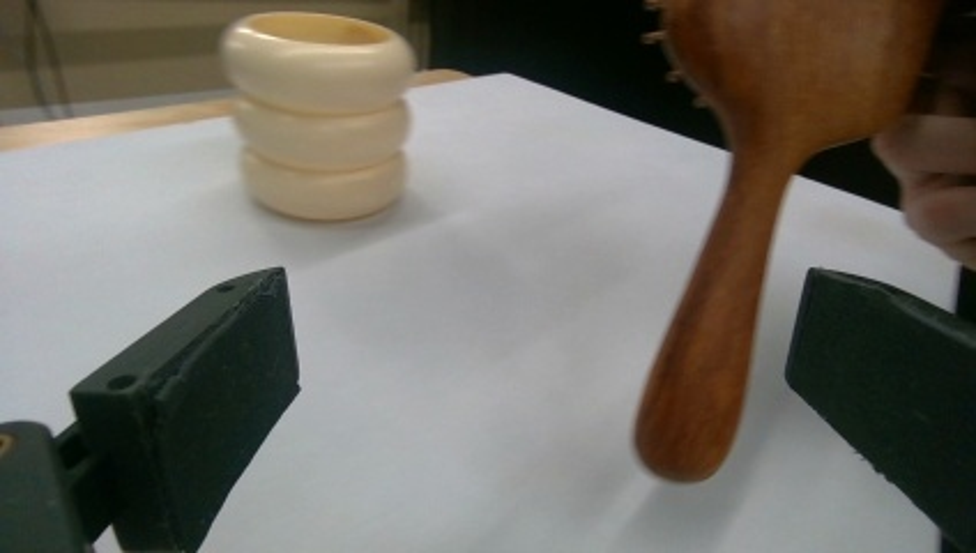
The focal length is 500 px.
1. How wide is the brush handle at (689, 413) where the fingers would close on it (millimetres)? Format: JSON
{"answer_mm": 20}
2. How long is the brush handle at (689, 413) (millimetres)? Format: JSON
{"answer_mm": 94}
